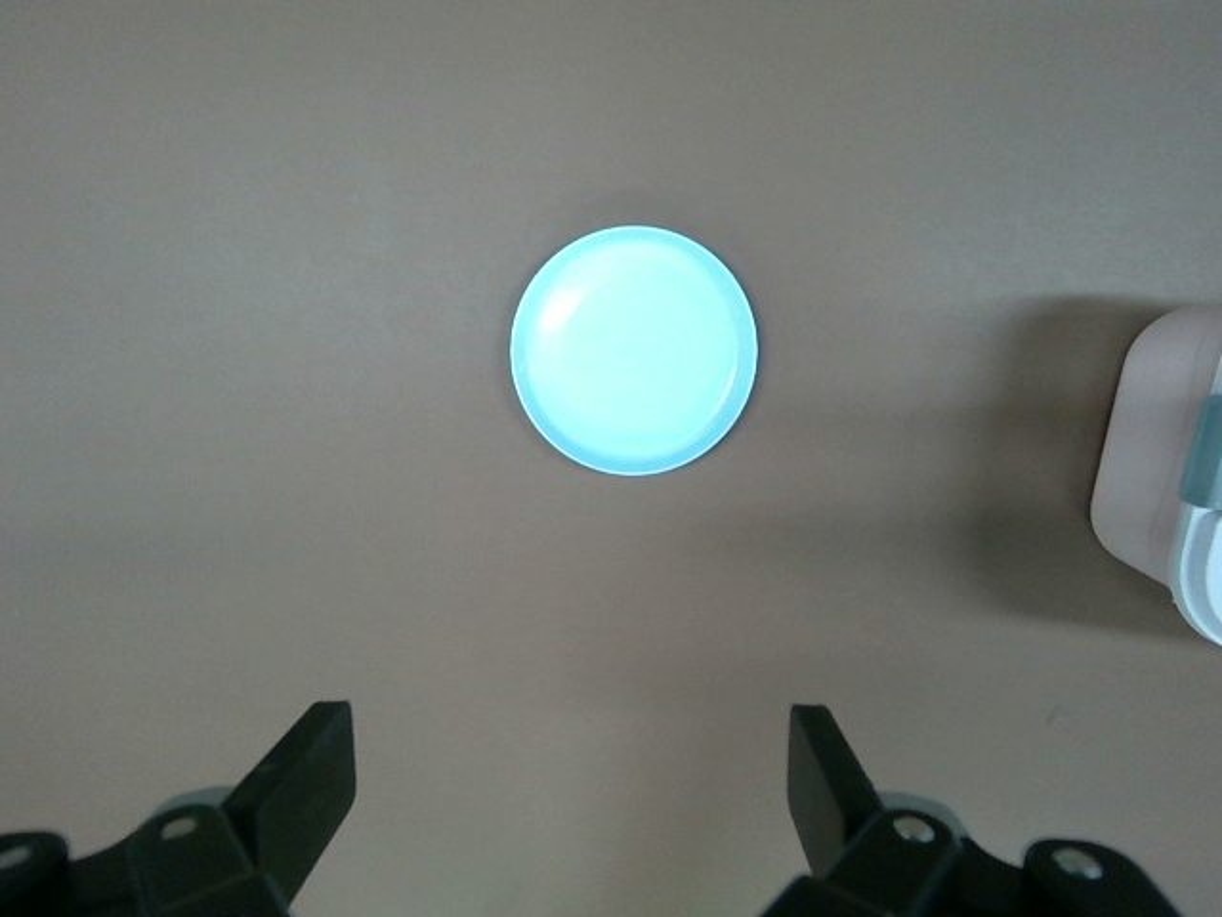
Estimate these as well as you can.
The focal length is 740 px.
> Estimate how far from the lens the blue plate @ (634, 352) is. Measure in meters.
Roughly 0.567 meters
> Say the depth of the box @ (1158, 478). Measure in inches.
Roughly 19.0 inches
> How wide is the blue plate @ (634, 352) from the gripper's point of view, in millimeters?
Roughly 187 millimeters
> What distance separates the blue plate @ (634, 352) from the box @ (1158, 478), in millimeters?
Roughly 365 millimeters
